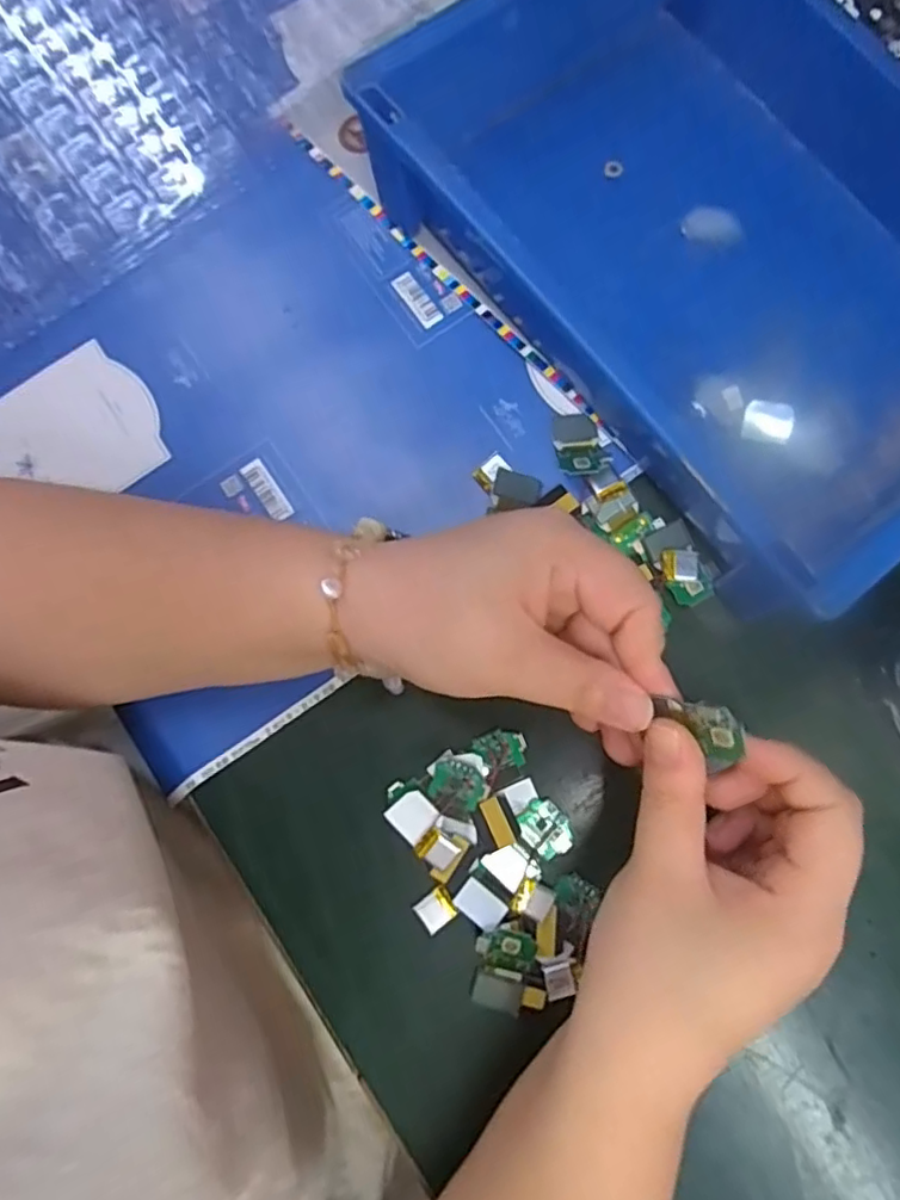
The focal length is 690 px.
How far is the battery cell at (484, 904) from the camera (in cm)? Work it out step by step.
Opposite edges: (460, 888), (501, 923)
True size ≈ 2.3 cm
Size in pixels = √((501 - 460)² + (923 - 888)²) = 54 px
Depth = focal length × true size / size in pixels = 690 × 2.3 / 54 = 29.4 cm
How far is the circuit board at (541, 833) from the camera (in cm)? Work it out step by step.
Opposite edges: (525, 806), (569, 852)
True size ≈ 2.8 cm
Size in pixels = √((569 - 525)² + (852 - 806)²) = 64 px
Depth = focal length × true size / size in pixels = 690 × 2.8 / 64 = 30.2 cm
